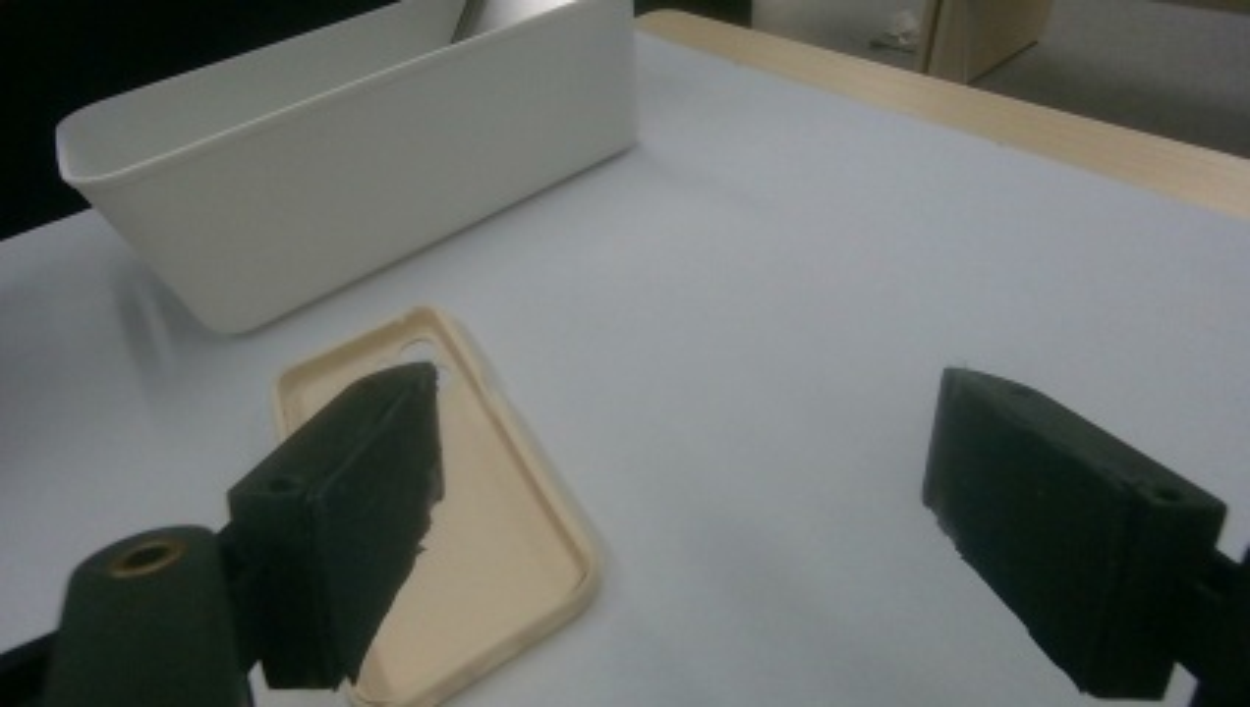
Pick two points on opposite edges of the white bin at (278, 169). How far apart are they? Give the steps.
True size ≈ 25.4 cm
Edges: (122, 232), (631, 62)
Size in pixels = sqrt((631 - 122)^2 + (232 - 62)^2) = 537 px
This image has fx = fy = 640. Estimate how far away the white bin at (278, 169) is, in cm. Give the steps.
Depth = focal length * true size / size in pixels = 640 * 25.4 / 537 = 30.3 cm
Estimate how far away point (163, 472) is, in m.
0.26
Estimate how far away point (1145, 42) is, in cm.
181.3
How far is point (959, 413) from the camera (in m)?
0.09
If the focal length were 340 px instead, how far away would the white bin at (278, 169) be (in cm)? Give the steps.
Depth = focal length * true size / size in pixels = 340 * 25.4 / 537 = 16.1 cm
